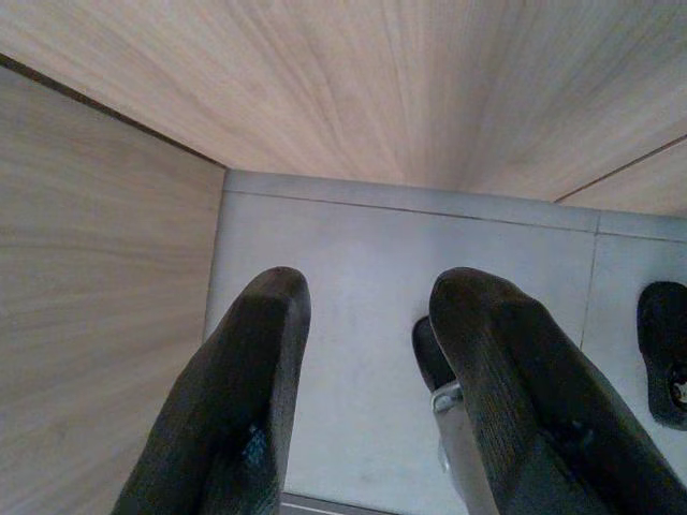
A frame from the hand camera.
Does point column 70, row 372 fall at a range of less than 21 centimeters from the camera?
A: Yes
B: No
B: No
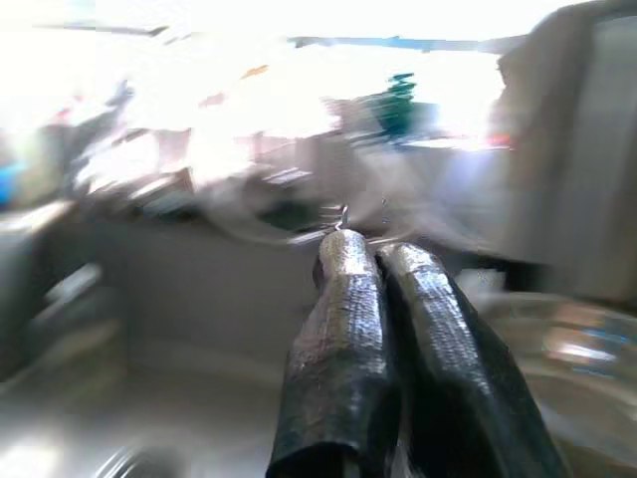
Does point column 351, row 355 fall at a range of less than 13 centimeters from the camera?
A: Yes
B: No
A: Yes
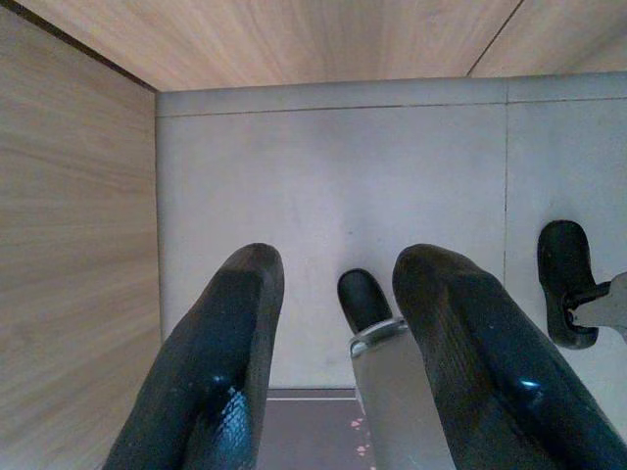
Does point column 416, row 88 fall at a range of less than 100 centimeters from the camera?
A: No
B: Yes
B: Yes
